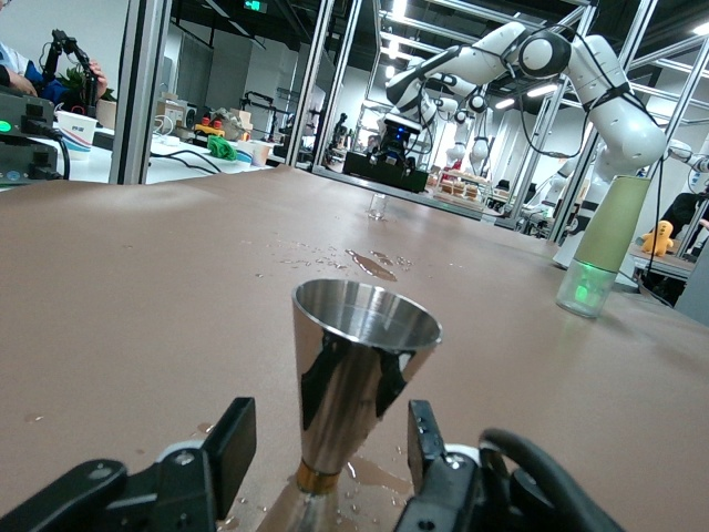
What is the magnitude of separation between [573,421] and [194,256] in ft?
1.35

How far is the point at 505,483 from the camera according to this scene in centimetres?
11.1

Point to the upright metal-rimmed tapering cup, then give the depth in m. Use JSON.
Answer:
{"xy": [365, 382], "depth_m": 0.116}

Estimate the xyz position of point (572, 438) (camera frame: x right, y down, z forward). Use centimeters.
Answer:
(16.4, 12.9, 32.7)

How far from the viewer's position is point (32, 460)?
0.613 ft

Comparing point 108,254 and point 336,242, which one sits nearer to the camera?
point 108,254

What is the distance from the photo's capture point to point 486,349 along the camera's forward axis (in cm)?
45.6

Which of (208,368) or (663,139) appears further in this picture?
(663,139)

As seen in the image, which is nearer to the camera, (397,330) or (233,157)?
(397,330)

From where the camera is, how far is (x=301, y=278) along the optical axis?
0.51 metres

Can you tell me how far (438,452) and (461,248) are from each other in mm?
940

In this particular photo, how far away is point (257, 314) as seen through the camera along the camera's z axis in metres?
0.39

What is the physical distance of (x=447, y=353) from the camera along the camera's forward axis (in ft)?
1.38

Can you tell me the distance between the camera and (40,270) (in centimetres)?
35.4

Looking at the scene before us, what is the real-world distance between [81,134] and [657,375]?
107.8 cm

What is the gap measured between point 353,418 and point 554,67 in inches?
46.07

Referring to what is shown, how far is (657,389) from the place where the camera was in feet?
1.56

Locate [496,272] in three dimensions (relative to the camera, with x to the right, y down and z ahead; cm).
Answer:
(28.2, 0.3, 87.1)
